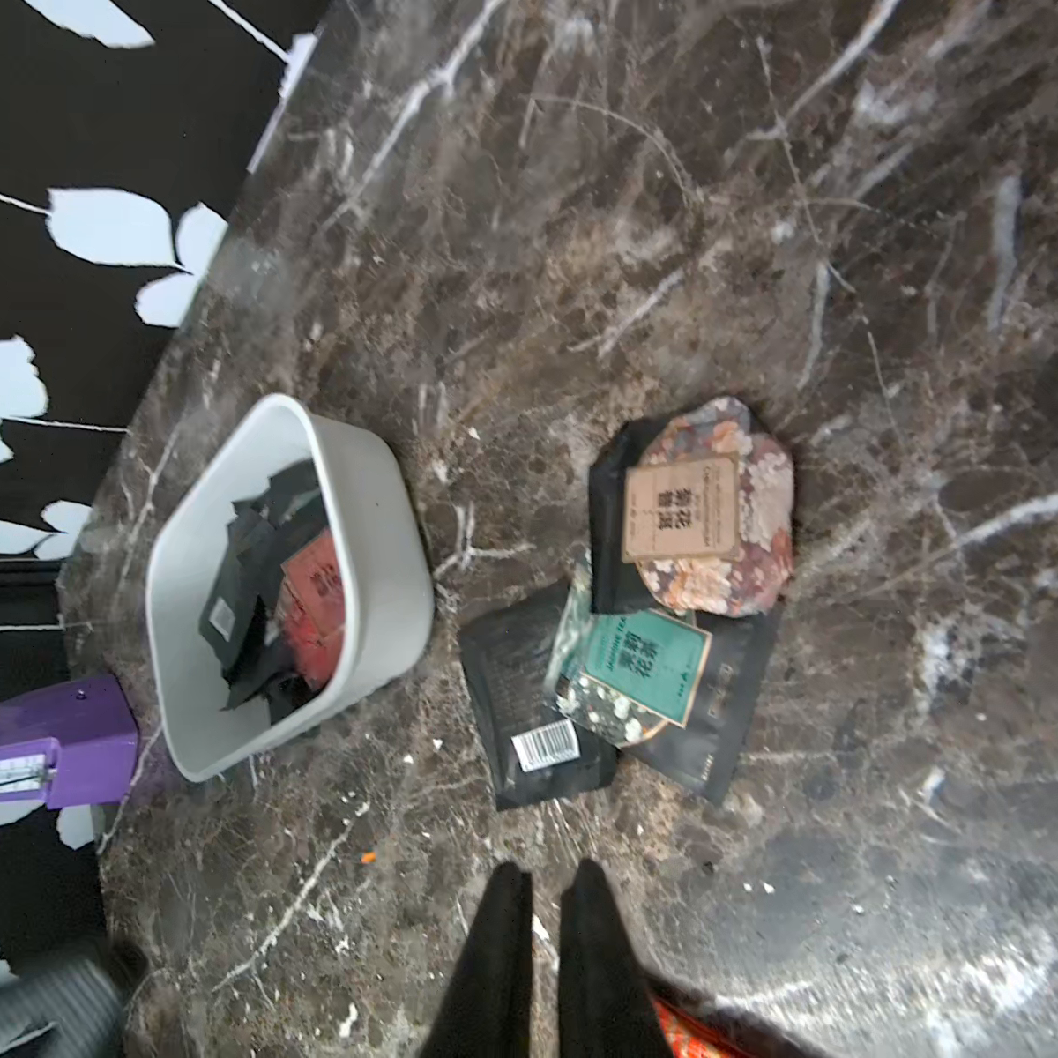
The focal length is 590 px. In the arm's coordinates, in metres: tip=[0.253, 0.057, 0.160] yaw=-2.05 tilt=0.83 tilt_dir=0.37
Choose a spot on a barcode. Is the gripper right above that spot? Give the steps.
Barcode: at (548, 743)
Where the gripper would land: (540, 882)
Gap right in the picture: about -0.118 m
Gap up in the picture: about -0.030 m (measured in the arm's xy plane; from this camera angle, the point appears above the landing spot)
Picture right, in the arm's axes = (cos(yaw), sin(yaw)) = (cos(-2.05), sin(-2.05)) = (-0.461, -0.887)
Picture up, in the arm's axes = (-sin(yaw), cos(yaw)) = (0.887, -0.461)
Move = gap right * picture right + gap up * picture up = -0.118 * (-0.461, -0.887) + (-0.030) * (0.887, -0.461) = (0.028, 0.118) m
New position = tip + move = (0.253, 0.057) + (0.028, 0.118) = (0.281, 0.175) m
Distance to move = sqrt(0.028^2 + 0.118^2) = 0.121 m
Lined up (within 0.02 m)? 0.121 >= 0.02, so no
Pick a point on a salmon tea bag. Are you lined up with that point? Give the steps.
Salmon tea bag: at (707, 494)
Where the gripper would land: (540, 882)
Gap right in the picture: about -0.033 m (measured in the arm's xy plane; from this camera angle, the point appears right of the landing spot)
Gap up in the picture: about 0.075 m
Picture right, in the arm's axes = (cos(yaw), sin(yaw)) = (cos(-2.05), sin(-2.05)) = (-0.461, -0.887)
Picture up, in the arm's axes = (-sin(yaw), cos(yaw)) = (0.887, -0.461)
Move = gap right * picture right + gap up * picture up = -0.033 * (-0.461, -0.887) + 0.075 * (0.887, -0.461) = (0.082, -0.005) m
New position = tip + move = (0.253, 0.057) + (0.082, -0.005) = (0.335, 0.052) m
Distance to move = sqrt(0.082^2 + (-0.005)^2) = 0.082 m
Lined up (within 0.02 m)? 0.082 >= 0.02, so no
